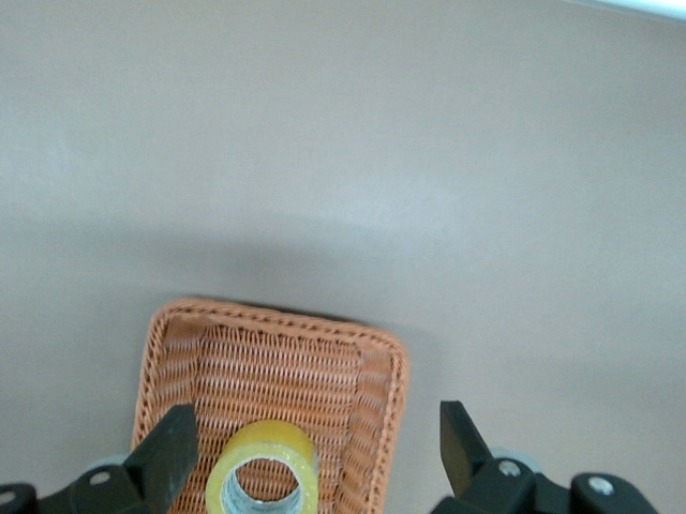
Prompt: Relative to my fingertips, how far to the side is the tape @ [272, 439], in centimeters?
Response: About 6 cm to the left, I think.

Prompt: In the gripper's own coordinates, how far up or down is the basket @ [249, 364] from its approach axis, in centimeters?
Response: The gripper should go 8 cm down.

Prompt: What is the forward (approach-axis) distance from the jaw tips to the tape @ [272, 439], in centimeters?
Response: About 23 cm, forward only.

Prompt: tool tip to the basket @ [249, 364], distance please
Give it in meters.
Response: Distance is 0.30 m.

